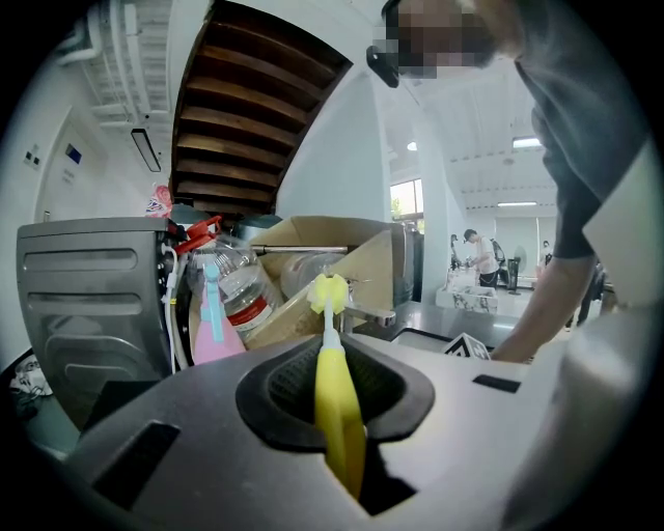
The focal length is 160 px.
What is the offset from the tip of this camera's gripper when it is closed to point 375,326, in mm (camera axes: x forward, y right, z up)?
(344, 131, -154)

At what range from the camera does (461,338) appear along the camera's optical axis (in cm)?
21.2

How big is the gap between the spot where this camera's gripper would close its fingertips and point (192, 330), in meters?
0.419

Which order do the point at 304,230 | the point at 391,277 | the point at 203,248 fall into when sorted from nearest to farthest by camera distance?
the point at 203,248 → the point at 391,277 → the point at 304,230

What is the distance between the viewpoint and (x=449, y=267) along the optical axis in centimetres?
133.3

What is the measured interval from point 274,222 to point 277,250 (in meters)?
0.731

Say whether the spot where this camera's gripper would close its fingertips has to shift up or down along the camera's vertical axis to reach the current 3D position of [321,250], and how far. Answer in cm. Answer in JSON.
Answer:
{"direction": "up", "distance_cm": 9.0}

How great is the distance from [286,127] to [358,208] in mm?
1202

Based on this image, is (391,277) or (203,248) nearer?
(203,248)

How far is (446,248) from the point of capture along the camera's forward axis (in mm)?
1303

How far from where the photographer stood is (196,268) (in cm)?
36.7

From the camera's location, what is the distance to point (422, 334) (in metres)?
0.391

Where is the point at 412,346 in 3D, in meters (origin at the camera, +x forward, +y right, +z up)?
(0.361, 0.222, -0.236)

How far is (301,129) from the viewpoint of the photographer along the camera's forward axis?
4.345 feet

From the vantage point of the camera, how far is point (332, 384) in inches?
2.84

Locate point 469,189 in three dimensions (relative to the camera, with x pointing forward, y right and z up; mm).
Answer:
(3216, 3820, 1940)

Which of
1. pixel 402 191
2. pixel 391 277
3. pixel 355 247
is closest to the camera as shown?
pixel 391 277

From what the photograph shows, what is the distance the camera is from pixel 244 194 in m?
1.708

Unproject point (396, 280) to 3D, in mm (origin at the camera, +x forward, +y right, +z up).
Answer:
(1180, 530, -165)

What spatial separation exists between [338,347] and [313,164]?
5.670 ft

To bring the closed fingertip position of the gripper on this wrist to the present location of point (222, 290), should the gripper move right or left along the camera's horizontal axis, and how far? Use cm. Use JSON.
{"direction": "left", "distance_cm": 32.2}

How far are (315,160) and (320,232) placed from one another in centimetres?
114.2

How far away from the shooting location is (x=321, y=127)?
53.67 inches

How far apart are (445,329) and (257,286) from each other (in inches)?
23.97

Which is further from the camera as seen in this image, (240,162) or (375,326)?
(240,162)

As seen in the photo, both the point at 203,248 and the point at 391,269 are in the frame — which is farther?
the point at 391,269

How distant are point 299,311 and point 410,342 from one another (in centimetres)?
31.8
